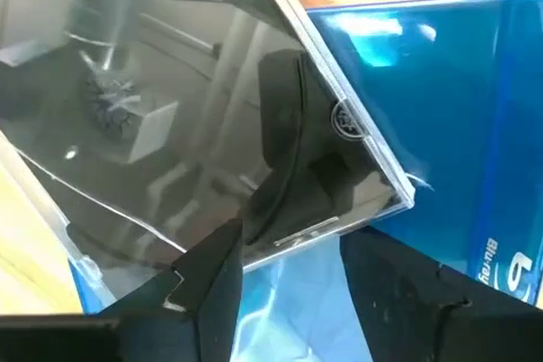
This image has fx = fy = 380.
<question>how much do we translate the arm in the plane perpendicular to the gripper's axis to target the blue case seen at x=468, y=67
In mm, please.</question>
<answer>right 34, then up 50</answer>
